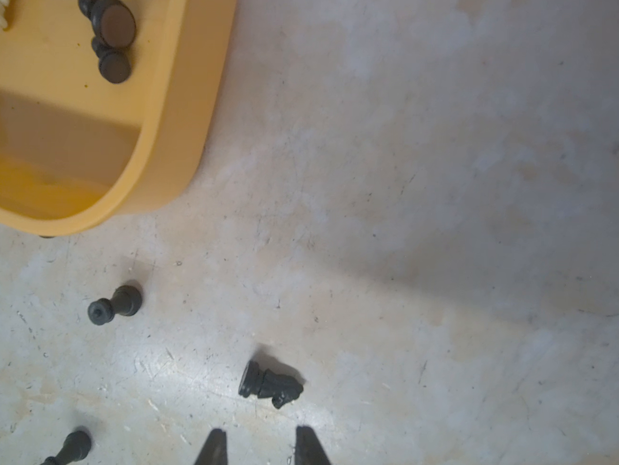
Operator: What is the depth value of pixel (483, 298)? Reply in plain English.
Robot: Looks like 15.7 centimetres.
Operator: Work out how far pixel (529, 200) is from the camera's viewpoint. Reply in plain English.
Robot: Its depth is about 15.4 centimetres.
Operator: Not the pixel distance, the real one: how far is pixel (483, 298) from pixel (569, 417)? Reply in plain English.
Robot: Around 6.0 centimetres, point to point.
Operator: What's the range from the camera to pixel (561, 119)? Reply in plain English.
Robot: It's 15.2 centimetres away.
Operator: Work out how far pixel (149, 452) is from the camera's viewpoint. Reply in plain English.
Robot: It's 17.6 centimetres away.
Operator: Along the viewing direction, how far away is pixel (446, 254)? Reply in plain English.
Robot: It's 15.8 centimetres away.
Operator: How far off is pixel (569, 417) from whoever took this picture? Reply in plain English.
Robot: Approximately 15.6 centimetres.
